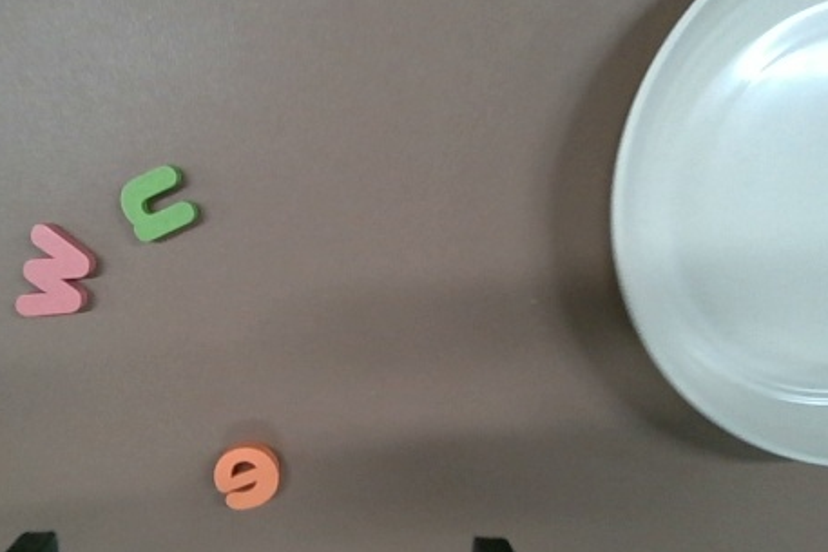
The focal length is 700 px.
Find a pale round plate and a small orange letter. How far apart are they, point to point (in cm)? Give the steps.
Pale round plate: at (754, 189), depth ≈ 25.5 cm
Small orange letter: at (247, 473), depth ≈ 28.0 cm
Difference across the image ≈ 21.8 cm
Depth difference = 28.0 - 25.5 = 2.5 cm
Distance = sqrt(difference across the image^2 + depth difference^2) = sqrt(21.8^2 + 2.5^2) = 21.9 cm
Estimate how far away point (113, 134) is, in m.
0.263
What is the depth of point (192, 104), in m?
0.260
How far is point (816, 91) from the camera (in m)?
0.249
